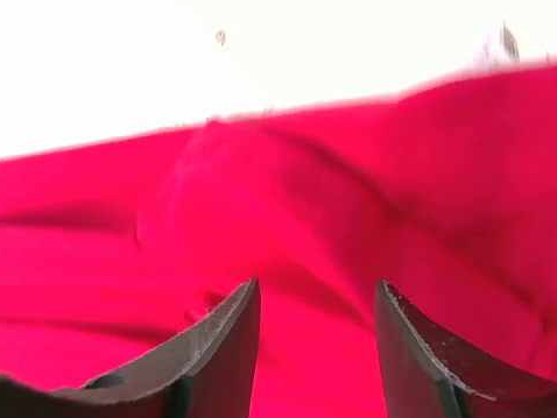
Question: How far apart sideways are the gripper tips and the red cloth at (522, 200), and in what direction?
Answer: 3.1 inches right.

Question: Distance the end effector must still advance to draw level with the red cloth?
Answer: 1.6 inches.

